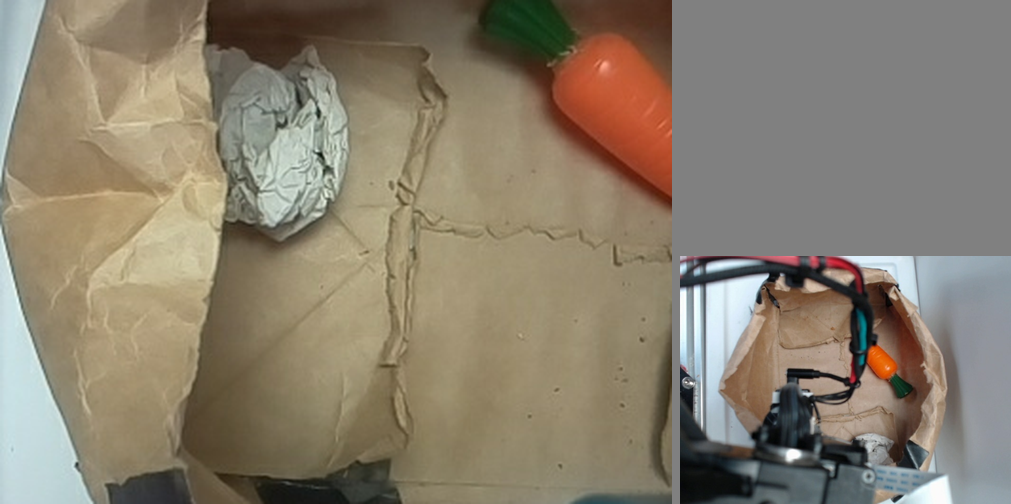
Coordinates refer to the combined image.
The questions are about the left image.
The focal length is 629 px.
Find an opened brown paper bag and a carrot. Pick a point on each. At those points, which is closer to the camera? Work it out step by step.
Opened brown paper bag: at (120, 216), depth ≈ 11.7 cm
Carrot: at (636, 107), depth ≈ 19.0 cm
Compare the depths: 11.7 < 19.0
Answer: opened brown paper bag
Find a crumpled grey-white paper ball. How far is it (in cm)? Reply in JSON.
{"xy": [281, 137], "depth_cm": 17.9}
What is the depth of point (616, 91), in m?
0.19
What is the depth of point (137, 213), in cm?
11.6
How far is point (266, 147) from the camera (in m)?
0.18
